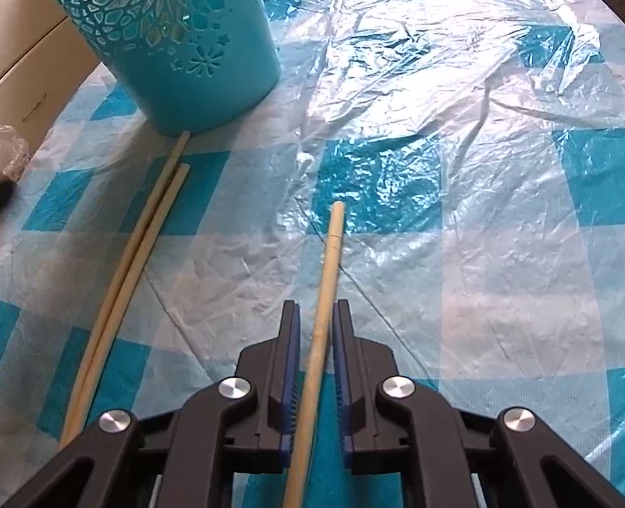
Operator: Looking at this photo, would you say the surface at x=232, y=400 is nearer to the camera than the basket at x=166, y=5?
Robot: yep
Operator: Looking at this photo, would you say the surface at x=373, y=352 is nearer to the camera than the surface at x=613, y=134?
Robot: yep
Operator: Looking at this photo, would you say the surface at x=331, y=424 is nearer to the camera than the surface at x=70, y=282?
Robot: yep
Operator: Looking at this photo, would you say the surface at x=212, y=338 is nearer to the camera than the surface at x=486, y=478?
Robot: nope
